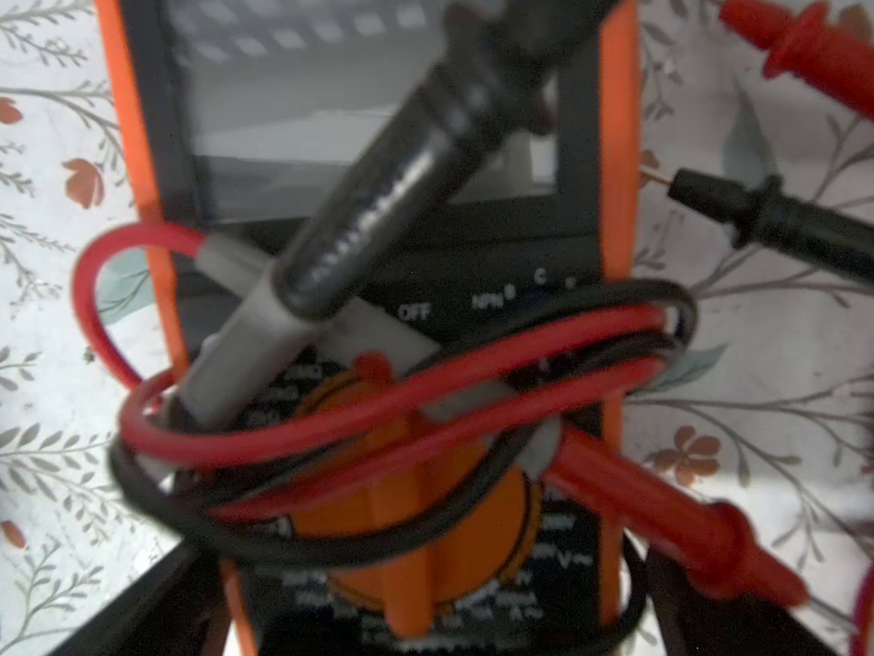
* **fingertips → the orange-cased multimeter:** 0.10 m
